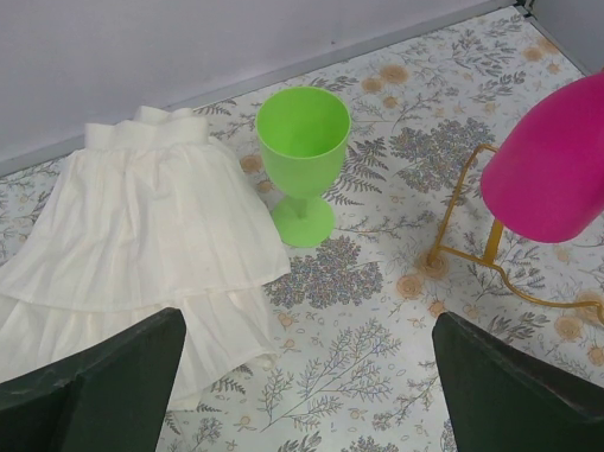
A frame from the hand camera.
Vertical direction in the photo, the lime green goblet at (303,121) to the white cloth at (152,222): down.
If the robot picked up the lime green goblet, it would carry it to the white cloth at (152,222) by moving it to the left in the frame.
